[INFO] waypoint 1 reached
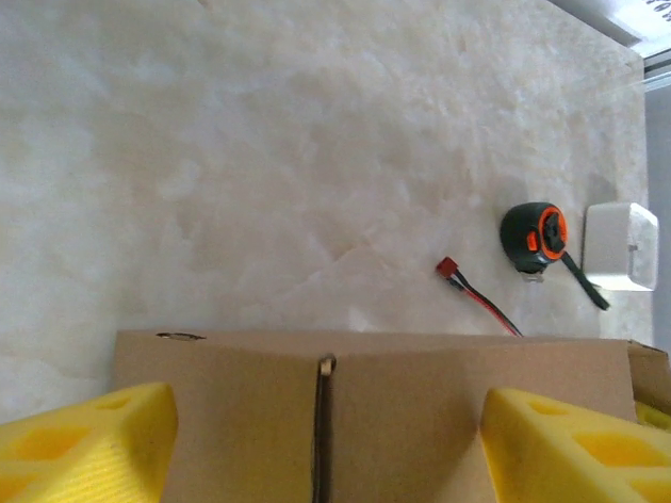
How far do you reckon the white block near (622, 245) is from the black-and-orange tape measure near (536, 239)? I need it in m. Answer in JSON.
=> {"result_m": 0.149}
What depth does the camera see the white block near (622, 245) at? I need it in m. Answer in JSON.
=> {"result_m": 0.425}
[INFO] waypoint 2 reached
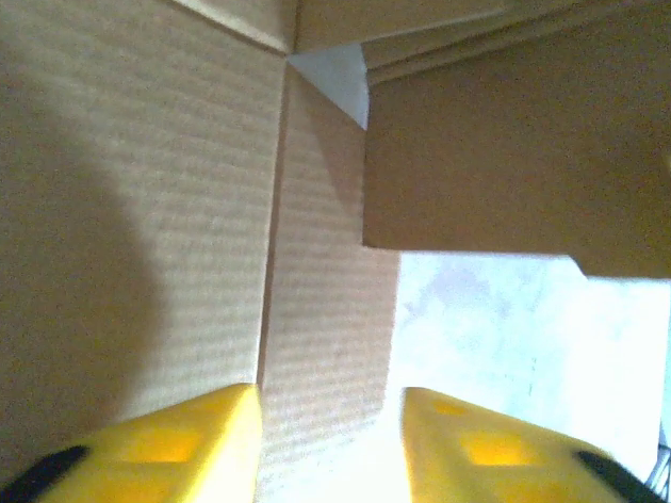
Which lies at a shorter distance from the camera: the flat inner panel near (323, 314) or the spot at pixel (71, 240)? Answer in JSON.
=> {"result": "spot at pixel (71, 240)"}
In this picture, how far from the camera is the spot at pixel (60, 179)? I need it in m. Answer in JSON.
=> {"result_m": 0.074}
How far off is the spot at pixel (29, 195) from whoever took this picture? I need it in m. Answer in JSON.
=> {"result_m": 0.071}
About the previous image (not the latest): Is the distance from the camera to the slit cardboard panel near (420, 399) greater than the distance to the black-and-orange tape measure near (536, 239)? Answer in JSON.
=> {"result": false}
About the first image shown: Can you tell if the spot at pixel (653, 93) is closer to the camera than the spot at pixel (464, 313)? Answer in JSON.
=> {"result": false}
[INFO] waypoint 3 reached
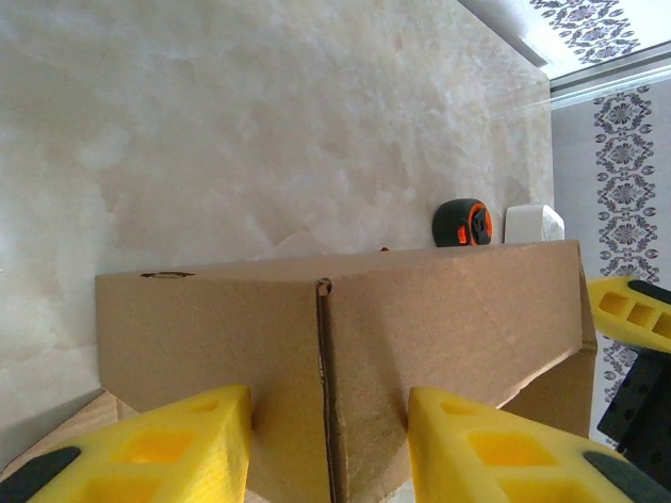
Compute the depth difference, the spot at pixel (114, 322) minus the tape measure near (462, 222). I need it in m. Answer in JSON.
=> {"result_m": -0.198}
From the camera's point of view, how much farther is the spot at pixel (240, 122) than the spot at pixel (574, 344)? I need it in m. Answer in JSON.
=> {"result_m": 0.073}
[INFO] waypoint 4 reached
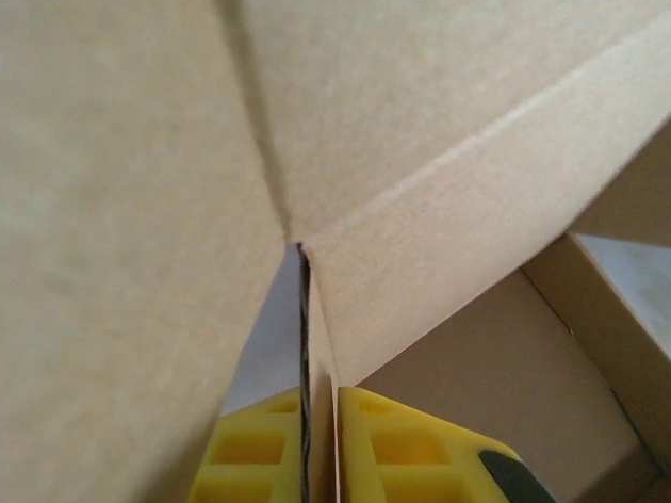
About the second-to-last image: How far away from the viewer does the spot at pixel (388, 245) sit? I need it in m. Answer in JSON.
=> {"result_m": 0.338}
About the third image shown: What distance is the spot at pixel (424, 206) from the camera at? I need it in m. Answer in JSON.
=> {"result_m": 0.376}
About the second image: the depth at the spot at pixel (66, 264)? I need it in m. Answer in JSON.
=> {"result_m": 0.076}
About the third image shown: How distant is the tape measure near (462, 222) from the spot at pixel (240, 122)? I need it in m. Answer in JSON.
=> {"result_m": 0.208}
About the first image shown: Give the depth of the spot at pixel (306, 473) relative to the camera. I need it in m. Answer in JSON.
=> {"result_m": 0.075}
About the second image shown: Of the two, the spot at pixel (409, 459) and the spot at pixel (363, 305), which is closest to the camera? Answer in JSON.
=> {"result": "spot at pixel (409, 459)"}
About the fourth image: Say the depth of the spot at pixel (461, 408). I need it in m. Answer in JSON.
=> {"result_m": 0.248}
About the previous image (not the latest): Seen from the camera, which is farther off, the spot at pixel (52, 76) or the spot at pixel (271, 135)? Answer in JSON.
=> {"result": "spot at pixel (271, 135)"}
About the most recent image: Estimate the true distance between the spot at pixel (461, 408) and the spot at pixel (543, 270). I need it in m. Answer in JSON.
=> {"result_m": 0.102}
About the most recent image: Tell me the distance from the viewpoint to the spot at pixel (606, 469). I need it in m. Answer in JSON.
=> {"result_m": 0.254}
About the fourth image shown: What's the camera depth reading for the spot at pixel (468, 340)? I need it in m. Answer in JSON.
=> {"result_m": 0.264}
